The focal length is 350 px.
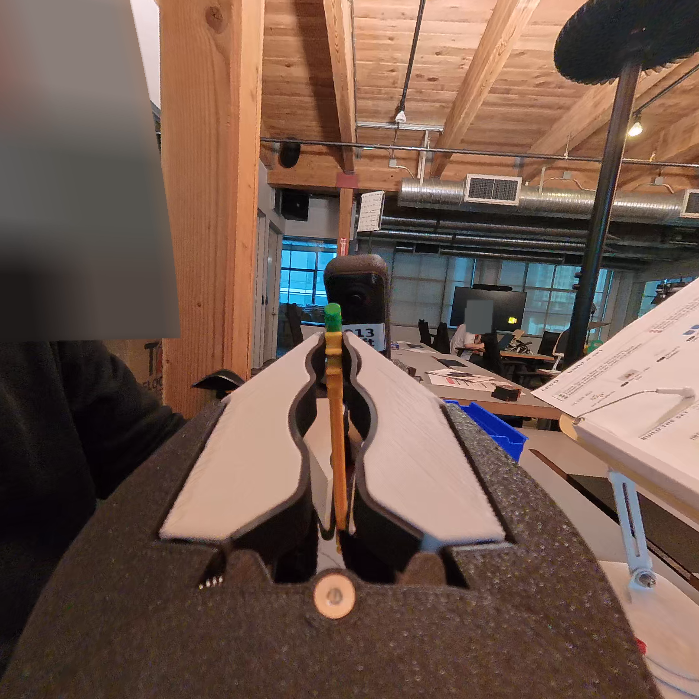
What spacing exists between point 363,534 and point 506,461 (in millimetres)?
36

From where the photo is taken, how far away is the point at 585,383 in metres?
0.46

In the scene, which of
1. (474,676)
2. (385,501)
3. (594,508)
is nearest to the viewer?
(474,676)

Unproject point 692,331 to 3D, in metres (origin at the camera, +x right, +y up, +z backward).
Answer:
(0.380, 0.017, -0.405)

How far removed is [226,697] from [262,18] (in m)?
1.21

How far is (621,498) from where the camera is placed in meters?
0.36

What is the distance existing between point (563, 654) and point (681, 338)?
504 millimetres

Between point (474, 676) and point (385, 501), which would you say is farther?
point (385, 501)

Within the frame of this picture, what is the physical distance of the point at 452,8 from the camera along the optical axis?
2973 millimetres

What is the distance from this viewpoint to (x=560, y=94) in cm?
388.7

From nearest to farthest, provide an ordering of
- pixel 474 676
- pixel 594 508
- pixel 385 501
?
pixel 474 676, pixel 385 501, pixel 594 508

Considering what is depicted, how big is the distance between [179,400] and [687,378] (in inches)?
35.94

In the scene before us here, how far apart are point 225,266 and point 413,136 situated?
4916 millimetres

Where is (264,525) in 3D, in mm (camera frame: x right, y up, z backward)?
(-16, -33, -63)

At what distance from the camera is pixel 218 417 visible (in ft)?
0.29

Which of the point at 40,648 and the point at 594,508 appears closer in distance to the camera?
the point at 40,648

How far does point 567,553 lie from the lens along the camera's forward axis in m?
0.06

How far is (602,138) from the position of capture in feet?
14.69

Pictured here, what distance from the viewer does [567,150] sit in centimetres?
428.8

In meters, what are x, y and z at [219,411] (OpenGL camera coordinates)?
(-0.035, -0.017, -0.090)

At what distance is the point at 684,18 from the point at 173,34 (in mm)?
1274

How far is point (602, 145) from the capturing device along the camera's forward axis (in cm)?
457.0
